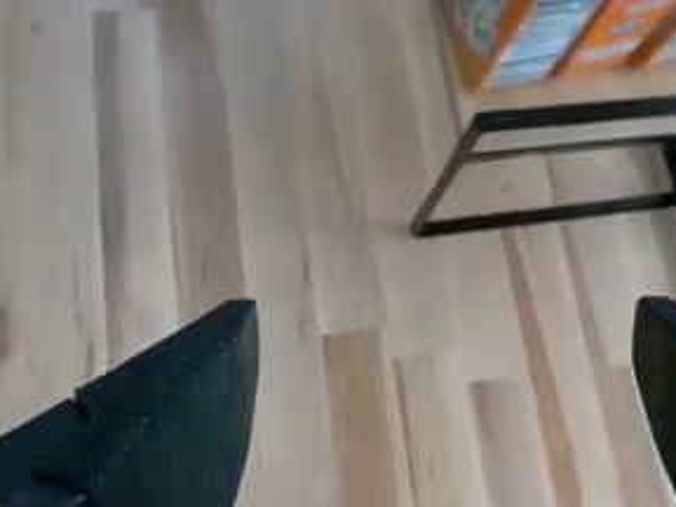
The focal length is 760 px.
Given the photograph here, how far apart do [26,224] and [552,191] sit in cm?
35.9

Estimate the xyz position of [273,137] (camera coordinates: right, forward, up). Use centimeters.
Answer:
(-4.4, 53.3, 8.2)

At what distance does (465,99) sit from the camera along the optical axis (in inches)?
15.42

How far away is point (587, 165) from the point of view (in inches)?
21.77

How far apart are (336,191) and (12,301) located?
21.8 centimetres

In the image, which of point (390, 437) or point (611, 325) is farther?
point (611, 325)

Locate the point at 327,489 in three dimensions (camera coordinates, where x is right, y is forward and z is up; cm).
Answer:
(-0.5, 47.9, -14.3)

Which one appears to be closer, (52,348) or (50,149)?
(52,348)

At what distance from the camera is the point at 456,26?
15.01 inches

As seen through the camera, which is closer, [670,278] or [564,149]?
[564,149]

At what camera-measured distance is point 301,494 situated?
0.477m

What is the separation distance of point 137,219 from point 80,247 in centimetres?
3.9

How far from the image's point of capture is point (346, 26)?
1.842 ft

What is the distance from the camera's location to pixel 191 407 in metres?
0.082

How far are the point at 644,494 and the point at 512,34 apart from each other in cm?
32.7

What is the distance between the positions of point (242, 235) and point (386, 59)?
0.171 m

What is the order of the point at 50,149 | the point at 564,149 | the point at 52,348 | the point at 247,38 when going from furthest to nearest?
the point at 247,38
the point at 50,149
the point at 52,348
the point at 564,149

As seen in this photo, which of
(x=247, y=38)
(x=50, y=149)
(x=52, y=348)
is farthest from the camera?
(x=247, y=38)

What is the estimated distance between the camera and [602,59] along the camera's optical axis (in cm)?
38.4

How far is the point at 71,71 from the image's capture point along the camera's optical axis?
530 mm

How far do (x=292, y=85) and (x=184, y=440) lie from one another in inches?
19.10

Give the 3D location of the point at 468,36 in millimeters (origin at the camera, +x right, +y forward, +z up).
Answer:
(65, 370, 108)

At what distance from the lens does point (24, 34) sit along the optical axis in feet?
1.750
